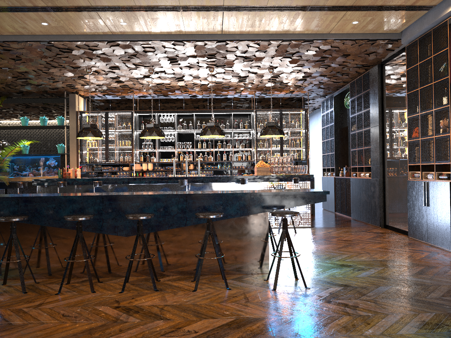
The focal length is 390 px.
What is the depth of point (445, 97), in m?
6.140
